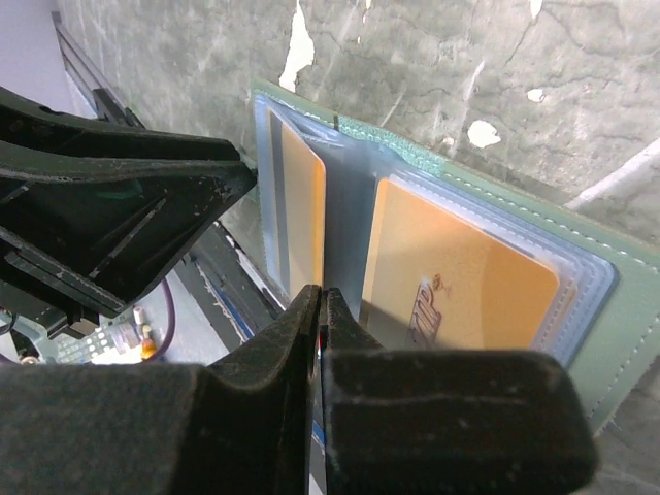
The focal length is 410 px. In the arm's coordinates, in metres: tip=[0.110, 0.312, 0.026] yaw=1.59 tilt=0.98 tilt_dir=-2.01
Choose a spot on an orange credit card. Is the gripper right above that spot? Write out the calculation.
Orange credit card: at (448, 286)
Spot straight below the gripper: (360, 276)
Error right in the picture ≈ 0.048 m
Error up in the picture ≈ 0.028 m, ignoring height (the point only appears below the landing spot because of the viewpoint)
Picture right, in the arm's axes = (cos(yaw), sin(yaw)) = (cos(1.59), sin(1.59)) = (-0.019, 1.000)
Picture up, in the arm's axes = (-sin(yaw), cos(yaw)) = (-1.000, -0.019)
Move = error right × picture right + error up × picture up = 0.048 × (-0.019, 1.000) + 0.028 × (-1.000, -0.019) = (-0.029, 0.047) m
New position = tip + move = (0.110, 0.312) + (-0.029, 0.047) = (0.081, 0.359) m
Distance to move = √((-0.029)² + 0.047²) = 0.055 m
Lined up (within 0.02 m)? 0.055 ≥ 0.02, so no
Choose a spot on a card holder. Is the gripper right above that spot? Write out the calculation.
Card holder: at (615, 348)
Spot straight below the gripper: (360, 276)
Error right in the picture ≈ 0.085 m
Error up in the picture ≈ 0.030 m, ignoring height (the point only appears below the landing spot because of the viewpoint)
Picture right, in the arm's axes = (cos(yaw), sin(yaw)) = (cos(1.59), sin(1.59)) = (-0.019, 1.000)
Picture up, in the arm's axes = (-sin(yaw), cos(yaw)) = (-1.000, -0.019)
Move = error right × picture right + error up × picture up = 0.085 × (-0.019, 1.000) + 0.030 × (-1.000, -0.019) = (-0.032, 0.084) m
New position = tip + move = (0.110, 0.312) + (-0.032, 0.084) = (0.078, 0.396) m
Distance to move = √((-0.032)² + 0.084²) = 0.090 m
Lined up (within 0.02 m)? 0.090 ≥ 0.02, so no
